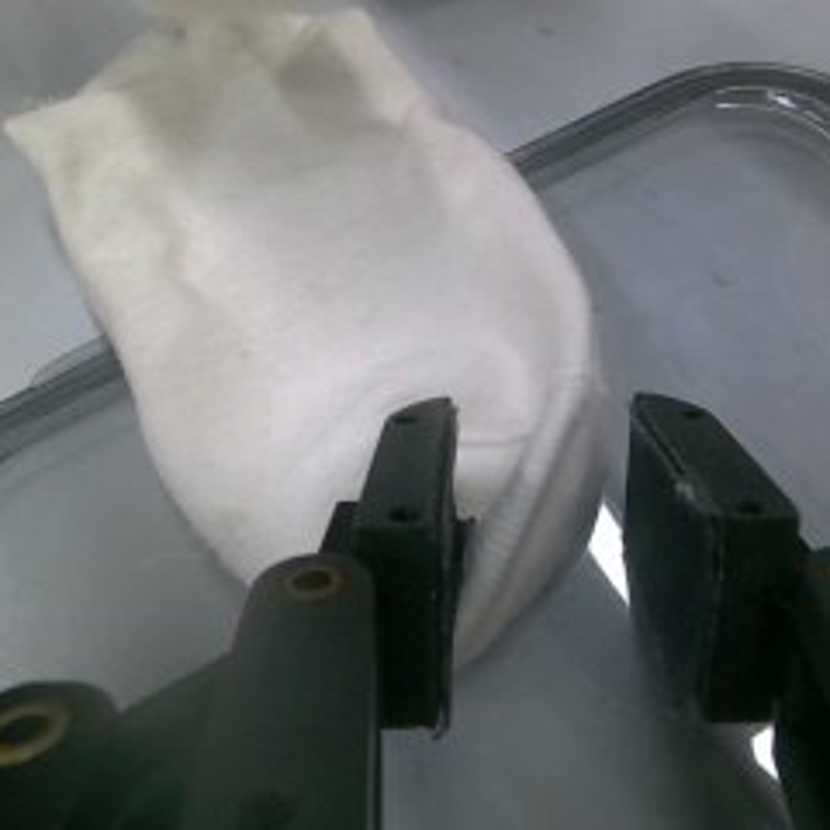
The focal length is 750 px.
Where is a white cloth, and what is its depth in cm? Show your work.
Pixel: (323, 257)
Opposite edges: (145, 432), (538, 207)
Span in the image = √((538 - 145)² + (432 - 207)²) = 453 px
Actual span ≈ 7.3 cm
Depth = focal length × actual span / span in the image = 750 × 7.3 / 453 = 12.1 cm
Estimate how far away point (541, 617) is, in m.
0.11
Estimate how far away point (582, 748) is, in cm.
10.0
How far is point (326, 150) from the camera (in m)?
0.14
